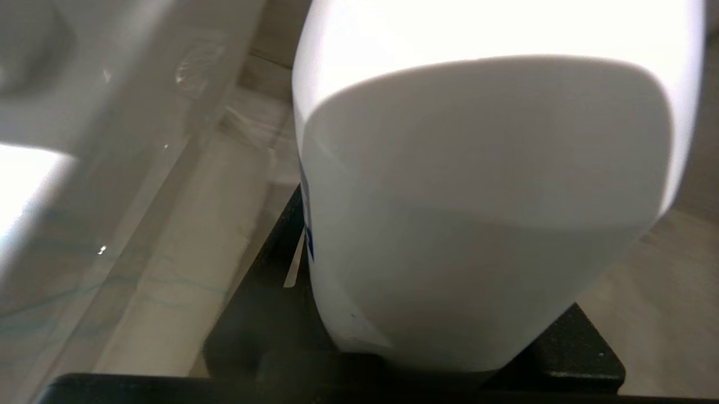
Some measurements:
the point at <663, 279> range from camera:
53.9 cm
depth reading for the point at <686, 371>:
50.2 cm
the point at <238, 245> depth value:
49.5 cm
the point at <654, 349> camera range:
50.3 cm
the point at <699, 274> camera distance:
55.5 cm
